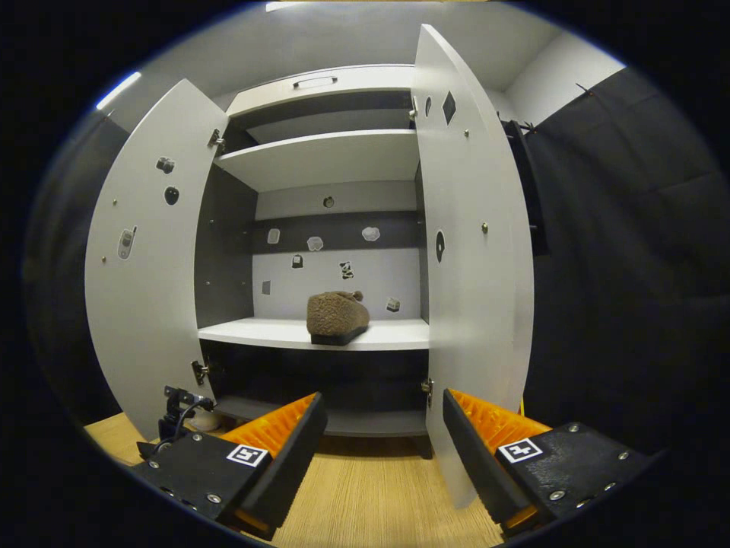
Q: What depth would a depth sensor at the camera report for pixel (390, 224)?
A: 693 mm
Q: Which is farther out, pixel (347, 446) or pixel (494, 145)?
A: pixel (347, 446)
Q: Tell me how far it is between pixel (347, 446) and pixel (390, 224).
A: 696 mm
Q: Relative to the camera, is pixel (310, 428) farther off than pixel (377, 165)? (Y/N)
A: N
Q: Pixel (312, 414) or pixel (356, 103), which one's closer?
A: pixel (312, 414)
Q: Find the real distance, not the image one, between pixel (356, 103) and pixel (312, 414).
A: 703 mm
